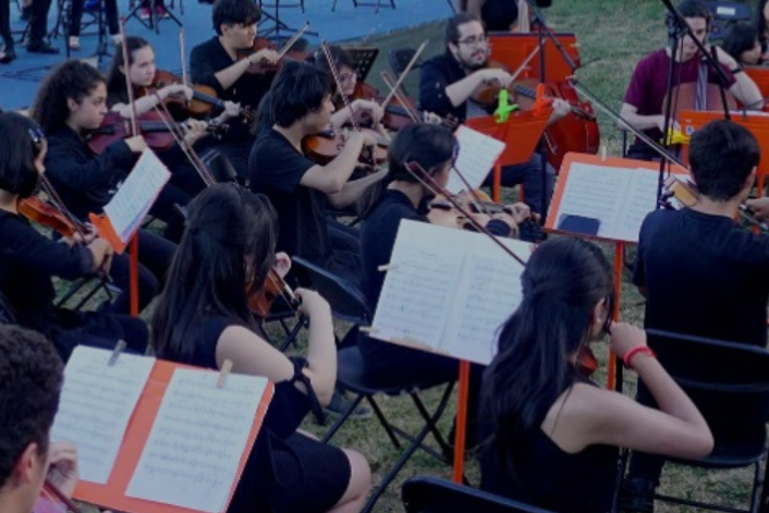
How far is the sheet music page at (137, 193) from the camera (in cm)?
494.5
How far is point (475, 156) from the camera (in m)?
5.74
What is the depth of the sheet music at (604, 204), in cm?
505.1
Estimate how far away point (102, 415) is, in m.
3.24
